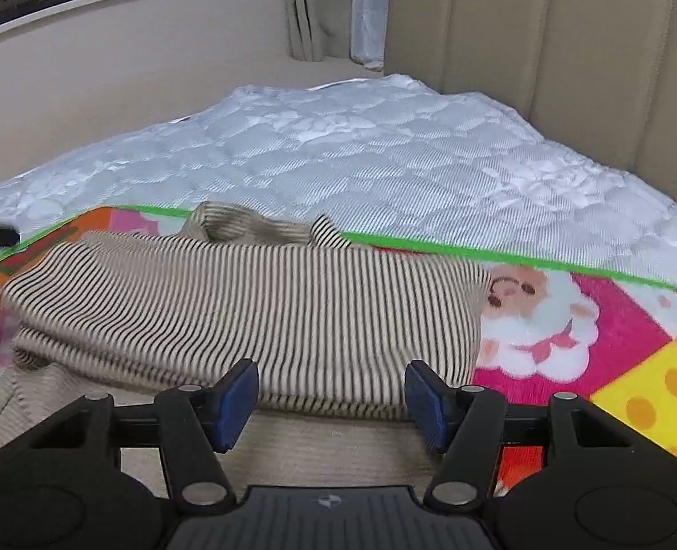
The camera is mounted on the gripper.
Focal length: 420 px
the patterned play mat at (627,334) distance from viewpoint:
240 millimeters.
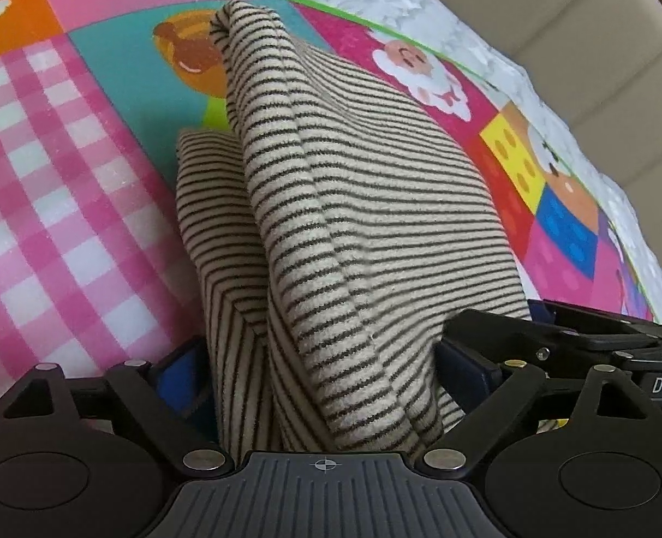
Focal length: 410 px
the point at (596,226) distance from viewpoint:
429 millimeters.
